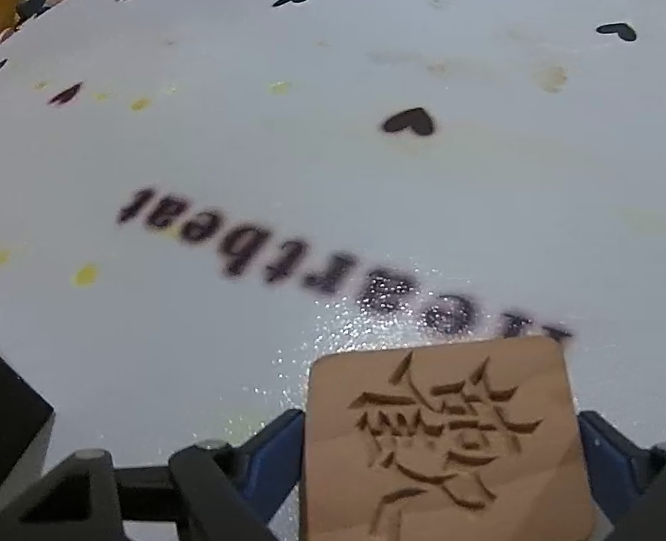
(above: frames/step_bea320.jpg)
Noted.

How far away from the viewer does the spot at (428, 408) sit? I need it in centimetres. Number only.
13
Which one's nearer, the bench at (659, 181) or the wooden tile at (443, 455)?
wooden tile
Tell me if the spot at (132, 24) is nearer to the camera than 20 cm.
Nope
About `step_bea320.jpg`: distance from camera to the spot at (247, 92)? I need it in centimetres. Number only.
33
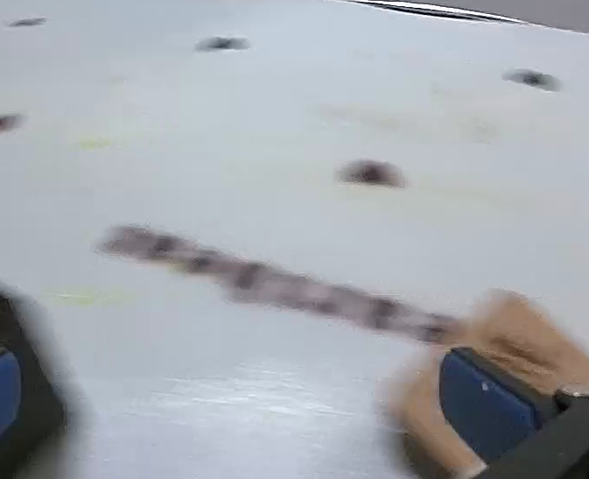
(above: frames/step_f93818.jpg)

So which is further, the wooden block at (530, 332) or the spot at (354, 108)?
spot at (354, 108)
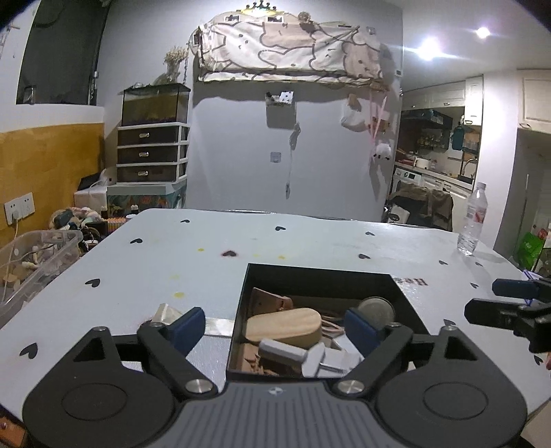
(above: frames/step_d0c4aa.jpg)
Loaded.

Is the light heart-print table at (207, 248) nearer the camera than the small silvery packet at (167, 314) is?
Nope
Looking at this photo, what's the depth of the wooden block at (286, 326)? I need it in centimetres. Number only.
27
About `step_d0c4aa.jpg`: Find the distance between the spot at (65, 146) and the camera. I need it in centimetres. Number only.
84
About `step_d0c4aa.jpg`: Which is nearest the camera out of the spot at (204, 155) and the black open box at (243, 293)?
black open box at (243, 293)
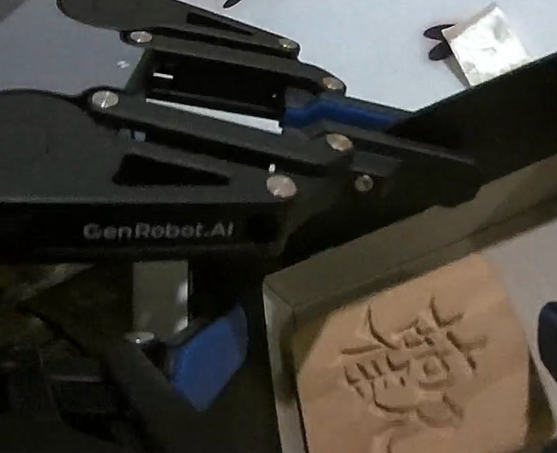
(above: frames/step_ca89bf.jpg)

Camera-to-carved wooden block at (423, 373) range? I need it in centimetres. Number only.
18
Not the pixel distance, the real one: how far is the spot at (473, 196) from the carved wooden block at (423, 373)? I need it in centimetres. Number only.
6
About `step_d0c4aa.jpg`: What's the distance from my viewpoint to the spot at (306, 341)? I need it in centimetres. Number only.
26
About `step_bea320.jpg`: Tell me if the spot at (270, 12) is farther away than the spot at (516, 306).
Yep
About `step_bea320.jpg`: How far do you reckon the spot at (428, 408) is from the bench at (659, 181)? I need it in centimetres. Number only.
16
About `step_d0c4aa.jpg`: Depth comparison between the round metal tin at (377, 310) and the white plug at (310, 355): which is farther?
round metal tin
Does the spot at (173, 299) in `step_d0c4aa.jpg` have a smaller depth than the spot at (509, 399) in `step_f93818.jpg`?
Nope
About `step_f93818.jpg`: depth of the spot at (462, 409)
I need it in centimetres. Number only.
12
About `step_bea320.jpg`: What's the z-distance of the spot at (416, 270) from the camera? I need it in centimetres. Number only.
21
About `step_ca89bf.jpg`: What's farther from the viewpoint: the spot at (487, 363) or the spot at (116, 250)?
spot at (487, 363)
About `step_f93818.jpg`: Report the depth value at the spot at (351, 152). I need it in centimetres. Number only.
40
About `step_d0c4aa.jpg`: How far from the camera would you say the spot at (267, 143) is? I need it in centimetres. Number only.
126
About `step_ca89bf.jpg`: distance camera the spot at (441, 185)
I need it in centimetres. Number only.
17
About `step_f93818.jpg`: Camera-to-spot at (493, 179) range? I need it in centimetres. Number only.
37
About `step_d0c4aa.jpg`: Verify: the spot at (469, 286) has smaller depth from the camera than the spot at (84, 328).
Nope
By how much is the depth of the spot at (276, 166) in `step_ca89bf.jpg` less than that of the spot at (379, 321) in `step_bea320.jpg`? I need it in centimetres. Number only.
6
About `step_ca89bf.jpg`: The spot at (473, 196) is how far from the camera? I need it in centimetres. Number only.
17
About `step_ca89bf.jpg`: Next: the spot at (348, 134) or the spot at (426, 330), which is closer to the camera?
spot at (348, 134)
